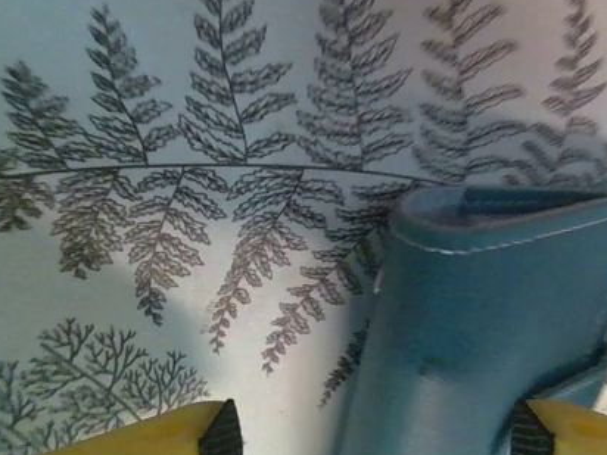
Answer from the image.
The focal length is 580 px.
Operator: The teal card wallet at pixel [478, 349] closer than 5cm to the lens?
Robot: No.
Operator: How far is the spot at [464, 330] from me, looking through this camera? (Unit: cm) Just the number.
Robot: 9.6
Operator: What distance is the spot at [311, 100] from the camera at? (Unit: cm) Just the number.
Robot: 9.0
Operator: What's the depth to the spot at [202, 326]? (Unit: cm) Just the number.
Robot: 10.0
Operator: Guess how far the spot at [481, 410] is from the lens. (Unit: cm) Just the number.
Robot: 11.0
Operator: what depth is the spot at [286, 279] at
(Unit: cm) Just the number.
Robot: 10.3
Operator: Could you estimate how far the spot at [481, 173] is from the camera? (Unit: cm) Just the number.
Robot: 11.3
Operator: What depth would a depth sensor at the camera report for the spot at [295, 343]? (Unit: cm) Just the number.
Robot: 11.0
